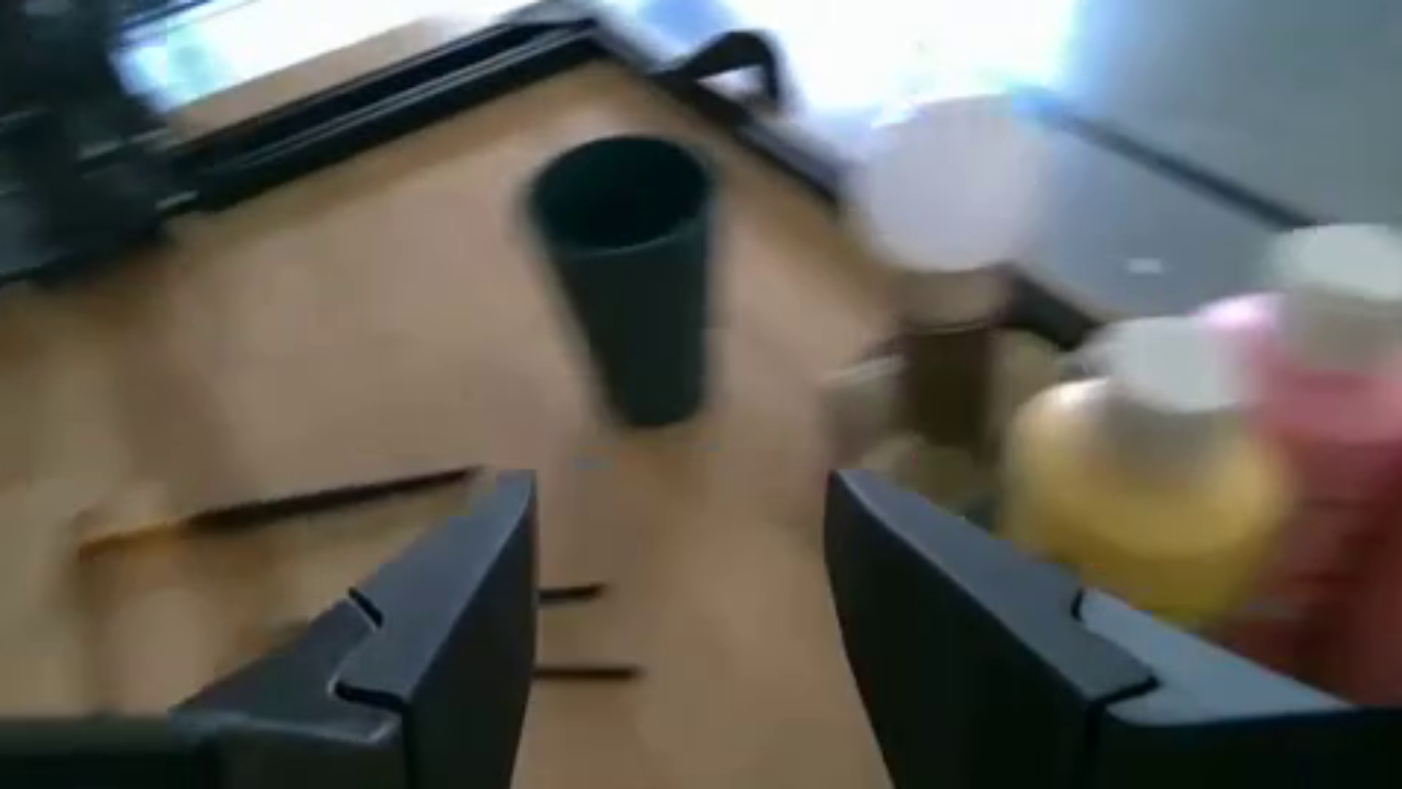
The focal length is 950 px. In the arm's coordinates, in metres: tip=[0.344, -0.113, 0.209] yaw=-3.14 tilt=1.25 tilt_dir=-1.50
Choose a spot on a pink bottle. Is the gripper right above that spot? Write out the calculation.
Pink bottle: at (1347, 368)
Spot straight below the gripper: below the picture
Offset right in the picture ≈ 0.128 m
Offset up in the picture ≈ 0.072 m
Picture right, in the arm's axes = (cos(yaw), sin(yaw)) = (cos(-3.14), sin(-3.14)) = (-1.000, -0.002)
Picture up, in the arm's axes = (-sin(yaw), cos(yaw)) = (0.002, -1.000)
Move = offset right × picture right + offset up × picture up = 0.128 × (-1.000, -0.002) + 0.072 × (0.002, -1.000) = (-0.128, -0.072) m
New position = tip + move = (0.344, -0.113) + (-0.128, -0.072) = (0.216, -0.185) m
Distance to move = √((-0.128)² + (-0.072)²) = 0.147 m
Lined up (within 0.02 m)? 0.147 ≥ 0.02, so no
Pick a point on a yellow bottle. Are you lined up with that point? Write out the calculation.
Yellow bottle: at (1148, 491)
Spot straight below the gripper: below the picture
Offset right in the picture ≈ 0.083 m
Offset up in the picture ≈ 0.054 m
Picture right, in the arm's axes = (cos(yaw), sin(yaw)) = (cos(-3.14), sin(-3.14)) = (-1.000, -0.002)
Picture up, in the arm's axes = (-sin(yaw), cos(yaw)) = (0.002, -1.000)
Move = offset right × picture right + offset up × picture up = 0.083 × (-1.000, -0.002) + 0.054 × (0.002, -1.000) = (-0.083, -0.054) m
New position = tip + move = (0.344, -0.113) + (-0.083, -0.054) = (0.261, -0.167) m
Distance to move = √((-0.083)² + (-0.054)²) = 0.099 m
Lined up (within 0.02 m)? 0.099 ≥ 0.02, so no
